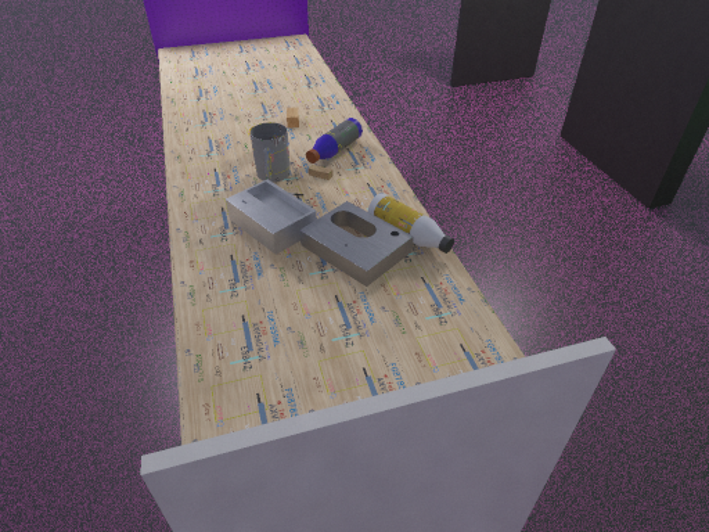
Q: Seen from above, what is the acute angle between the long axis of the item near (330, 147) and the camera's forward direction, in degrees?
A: 34°
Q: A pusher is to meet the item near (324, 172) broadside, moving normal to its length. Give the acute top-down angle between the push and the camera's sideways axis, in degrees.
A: 65°
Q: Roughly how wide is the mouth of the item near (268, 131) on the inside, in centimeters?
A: 7.6 centimeters
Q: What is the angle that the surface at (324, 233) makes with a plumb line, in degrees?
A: 90°
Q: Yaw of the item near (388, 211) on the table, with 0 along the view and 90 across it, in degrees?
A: 45°
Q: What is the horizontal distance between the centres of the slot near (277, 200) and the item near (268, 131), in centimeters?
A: 18.1 centimeters
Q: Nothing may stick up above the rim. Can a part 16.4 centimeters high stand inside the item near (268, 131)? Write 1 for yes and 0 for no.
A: 0
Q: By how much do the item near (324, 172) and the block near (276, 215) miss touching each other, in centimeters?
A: 11.9 centimeters
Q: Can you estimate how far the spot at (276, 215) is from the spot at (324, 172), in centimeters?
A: 21.8 centimeters
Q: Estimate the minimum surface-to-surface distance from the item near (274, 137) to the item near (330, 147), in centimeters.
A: 4.0 centimeters
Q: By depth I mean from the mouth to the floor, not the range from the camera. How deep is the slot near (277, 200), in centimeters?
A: 1.8 centimeters
